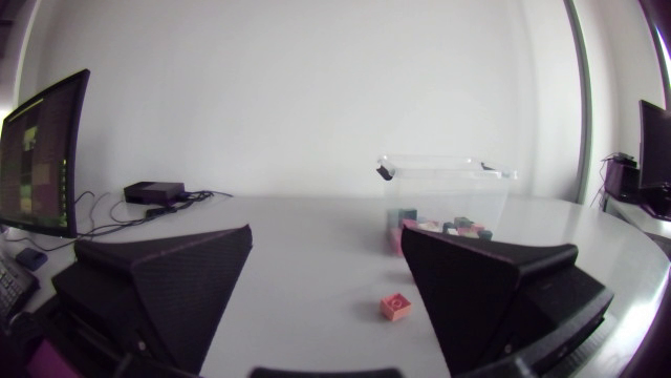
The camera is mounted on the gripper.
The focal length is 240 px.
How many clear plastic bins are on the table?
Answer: There is one clear plastic bin on the table.
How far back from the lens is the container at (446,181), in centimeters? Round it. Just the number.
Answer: 36
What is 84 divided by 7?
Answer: 84 divided by 7 is 12.
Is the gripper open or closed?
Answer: It is open.
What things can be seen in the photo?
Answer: There is a clear plastic bin holding bricks, a brick on the table, monitors, a keyboard, a small black box, some cables and the gripper's two dark fingers.
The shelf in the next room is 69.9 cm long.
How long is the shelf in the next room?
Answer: The shelf in the next room is 69.9 cm long.
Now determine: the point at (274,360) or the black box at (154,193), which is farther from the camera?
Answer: black box at (154,193)
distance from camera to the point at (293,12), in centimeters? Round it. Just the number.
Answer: 69
